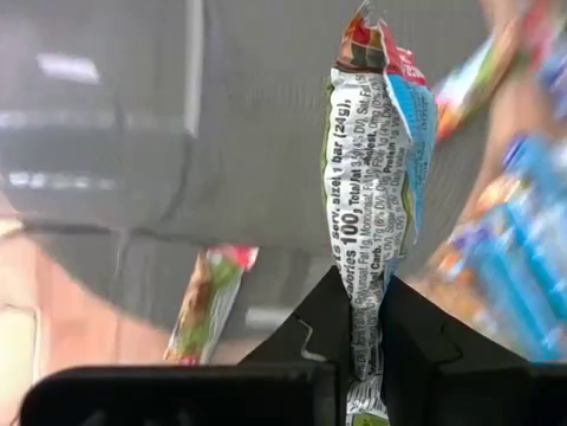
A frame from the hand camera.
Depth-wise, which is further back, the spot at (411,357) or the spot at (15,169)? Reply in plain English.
The spot at (15,169) sits farther back.

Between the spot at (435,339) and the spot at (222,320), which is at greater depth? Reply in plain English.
The more distant is the spot at (222,320).

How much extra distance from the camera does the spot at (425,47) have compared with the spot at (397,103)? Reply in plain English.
My estimate is 19.5 cm.

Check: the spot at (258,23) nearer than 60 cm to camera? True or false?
True.

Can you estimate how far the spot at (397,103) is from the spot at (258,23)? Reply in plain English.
Estimated: 23.5 cm.

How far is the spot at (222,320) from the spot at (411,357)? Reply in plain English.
They're about 23.9 cm apart.

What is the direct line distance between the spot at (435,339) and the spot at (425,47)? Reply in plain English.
Somewhere around 26.8 cm.

